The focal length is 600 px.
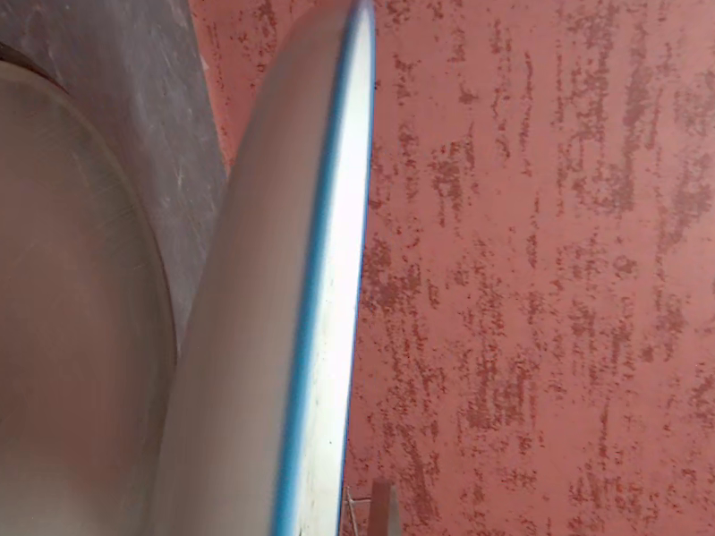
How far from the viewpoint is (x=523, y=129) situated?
496mm

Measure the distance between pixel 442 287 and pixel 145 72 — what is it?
1.003 ft

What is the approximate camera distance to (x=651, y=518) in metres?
0.64

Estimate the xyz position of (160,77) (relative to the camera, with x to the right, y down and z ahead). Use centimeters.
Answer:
(-12.8, -11.7, 38.3)

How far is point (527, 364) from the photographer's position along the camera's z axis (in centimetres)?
58.0

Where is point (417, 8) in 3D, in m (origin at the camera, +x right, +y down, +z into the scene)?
(0.034, -0.168, 0.465)

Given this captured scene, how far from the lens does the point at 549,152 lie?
0.50 metres

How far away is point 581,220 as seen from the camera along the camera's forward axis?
0.52m

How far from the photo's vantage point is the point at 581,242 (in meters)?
0.53

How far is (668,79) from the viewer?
0.48 m

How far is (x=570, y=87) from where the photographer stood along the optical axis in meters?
0.48

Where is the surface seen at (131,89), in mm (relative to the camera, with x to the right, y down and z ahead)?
(-132, -99, 338)

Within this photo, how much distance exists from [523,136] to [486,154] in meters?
0.03

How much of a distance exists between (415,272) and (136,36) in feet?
0.98

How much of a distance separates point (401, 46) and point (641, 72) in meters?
0.15

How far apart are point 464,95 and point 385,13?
8.0cm

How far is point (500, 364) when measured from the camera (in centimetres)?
58.4
